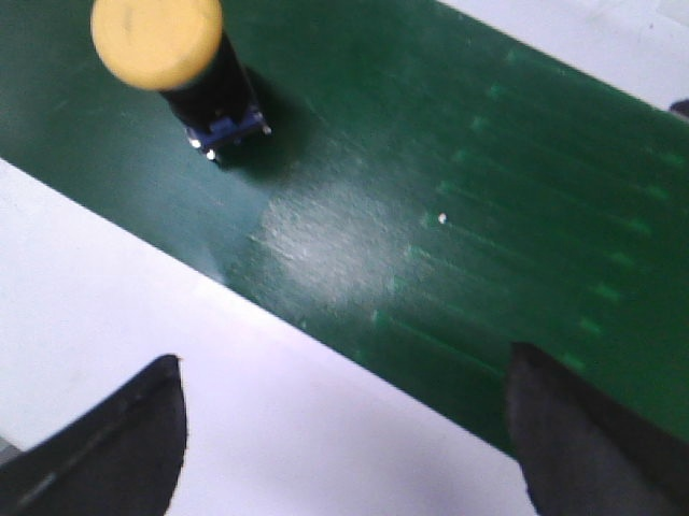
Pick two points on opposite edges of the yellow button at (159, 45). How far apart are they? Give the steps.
Real span ≈ 3.4 cm
Edge pixels: (95, 45), (218, 45)
Apparent span = 218 - 95 = 123 px
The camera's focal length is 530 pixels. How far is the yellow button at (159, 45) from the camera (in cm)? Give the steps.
Depth = focal length × real span / apparent span = 530 × 3.4 / 123 = 14.7 cm
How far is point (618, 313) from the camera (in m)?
0.209
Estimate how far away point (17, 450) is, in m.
0.287
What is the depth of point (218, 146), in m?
0.214
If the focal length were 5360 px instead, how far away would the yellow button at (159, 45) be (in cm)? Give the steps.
Depth = focal length × real span / apparent span = 5360 × 3.4 / 123 = 148.2 cm
